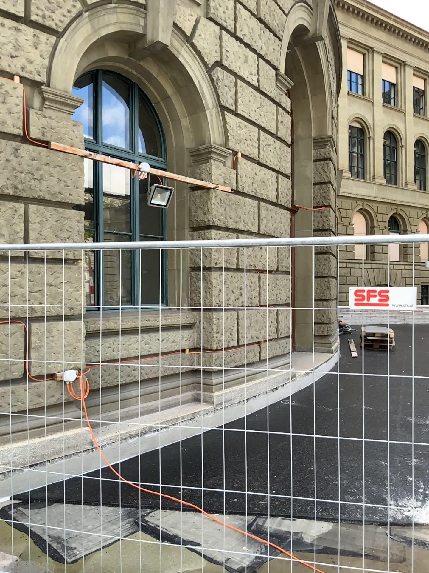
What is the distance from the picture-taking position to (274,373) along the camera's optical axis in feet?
7.40

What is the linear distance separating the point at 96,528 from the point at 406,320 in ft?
8.62

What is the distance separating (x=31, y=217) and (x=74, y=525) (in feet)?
8.03

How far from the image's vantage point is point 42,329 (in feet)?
13.3

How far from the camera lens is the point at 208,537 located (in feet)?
10.6

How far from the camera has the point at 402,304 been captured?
6.85 ft

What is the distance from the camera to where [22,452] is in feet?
12.9

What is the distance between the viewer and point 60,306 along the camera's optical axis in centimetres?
417

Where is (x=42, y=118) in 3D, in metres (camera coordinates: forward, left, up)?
(4.14, 1.51, 1.45)

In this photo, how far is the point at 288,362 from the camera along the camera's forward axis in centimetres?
230

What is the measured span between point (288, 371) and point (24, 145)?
305 cm

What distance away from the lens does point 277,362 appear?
231 cm

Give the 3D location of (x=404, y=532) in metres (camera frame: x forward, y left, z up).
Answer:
(3.07, -1.22, -1.60)

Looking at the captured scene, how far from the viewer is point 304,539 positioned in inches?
126

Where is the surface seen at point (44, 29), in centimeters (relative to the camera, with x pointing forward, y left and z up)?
(420, 151, 225)
